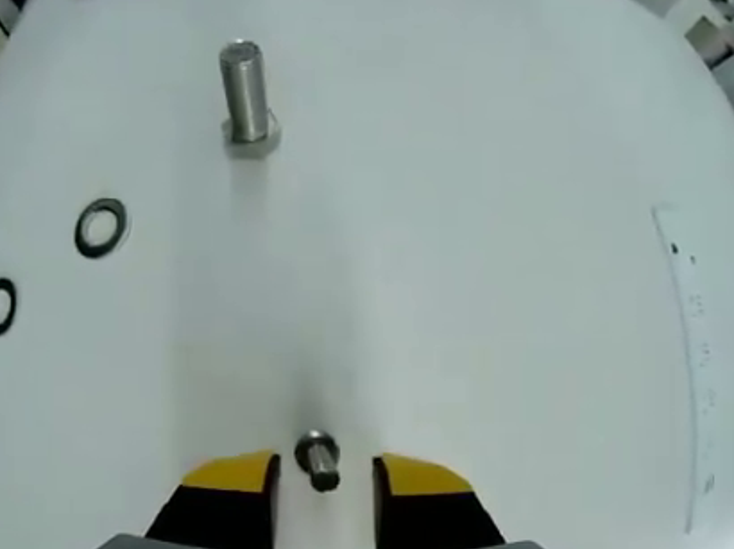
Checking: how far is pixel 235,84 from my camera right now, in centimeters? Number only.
14.8
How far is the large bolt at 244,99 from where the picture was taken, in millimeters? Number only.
156
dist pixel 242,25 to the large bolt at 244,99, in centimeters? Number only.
13.1
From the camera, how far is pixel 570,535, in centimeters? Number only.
16.7
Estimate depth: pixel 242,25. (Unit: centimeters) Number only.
22.8
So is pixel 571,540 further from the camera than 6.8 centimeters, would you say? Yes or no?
Yes
